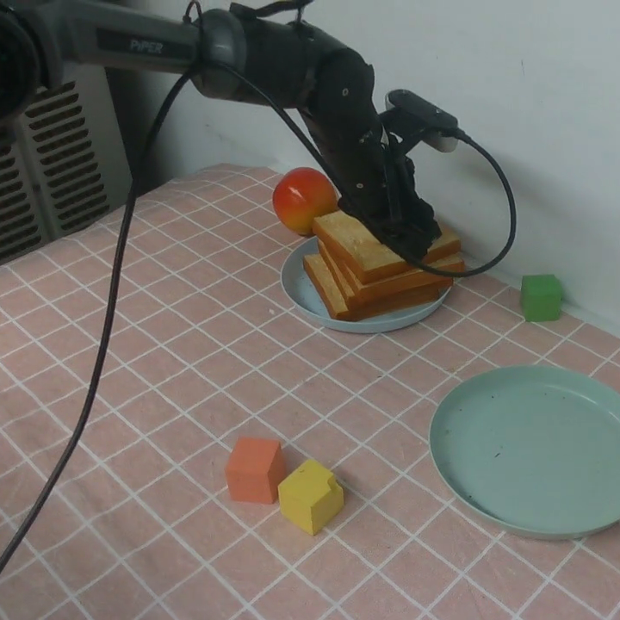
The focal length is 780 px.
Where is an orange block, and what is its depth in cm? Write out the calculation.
Pixel: (255, 463)
Opposite edges: (253, 502), (259, 438)
Size in the image = √((259 - 253)² + (502 - 438)²) = 64 px
Physical size ≈ 5.1 cm
Depth = focal length · physical size / size in the image = 780 · 5.1 / 64 = 62.2 cm
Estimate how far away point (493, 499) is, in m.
0.624
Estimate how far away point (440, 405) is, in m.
0.687
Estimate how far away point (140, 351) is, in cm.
77.6
